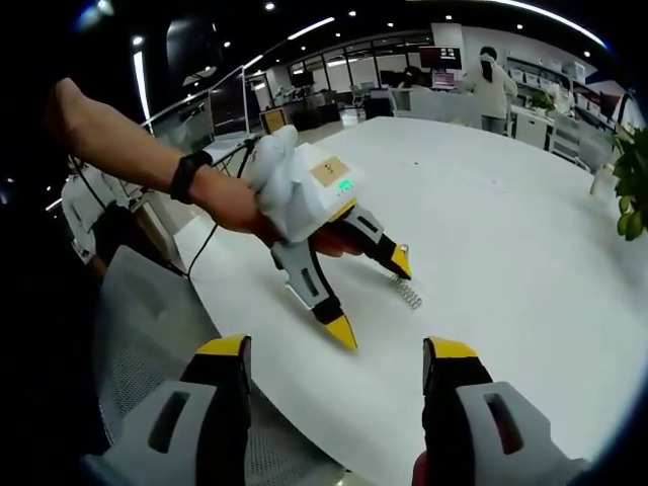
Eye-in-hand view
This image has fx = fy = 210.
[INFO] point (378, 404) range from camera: 170 mm.
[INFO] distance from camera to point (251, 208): 184 mm.
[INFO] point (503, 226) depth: 295 mm.
